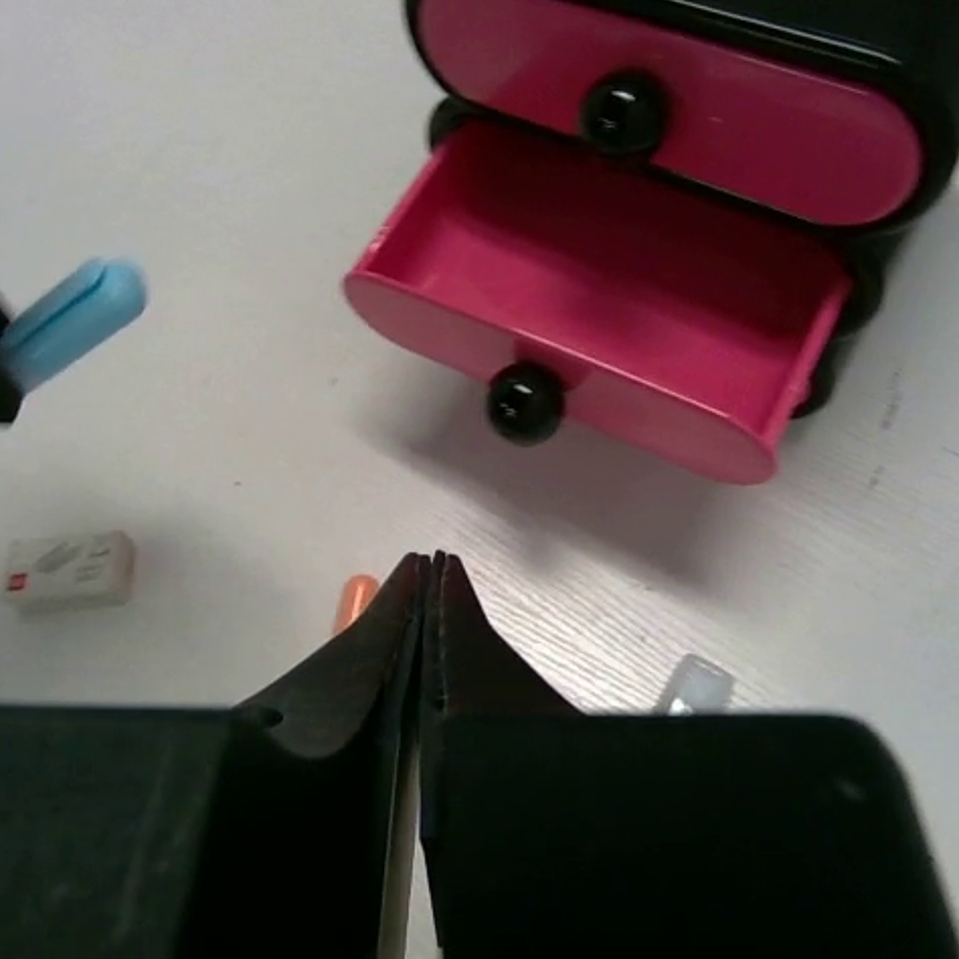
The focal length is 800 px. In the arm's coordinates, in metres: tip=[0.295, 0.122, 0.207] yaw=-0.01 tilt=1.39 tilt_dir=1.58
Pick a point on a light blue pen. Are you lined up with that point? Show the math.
Light blue pen: pixel (98, 300)
Going straight down, the gripper lands at: (501, 757)
Error right in the image ≈ -0.111 m
Error up in the image ≈ 0.107 m
Image right, in the arm's axes = (cos(yaw), sin(yaw)) = (cos(-0.01), sin(-0.01)) = (1.000, -0.010)
Image up, in the arm's axes = (-sin(yaw), cos(yaw)) = (0.010, 1.000)
Move = error right × image right + error up × image up = -0.111 × (1.000, -0.010) + 0.107 × (0.010, 1.000) = (-0.110, 0.108) m
New position = tip + move = (0.295, 0.122) + (-0.110, 0.108) = (0.185, 0.230) m
Length of the move = √((-0.110)² + 0.108²) = 0.154 m
Lined up (within 0.02 m)? 0.154 ≥ 0.02, so no
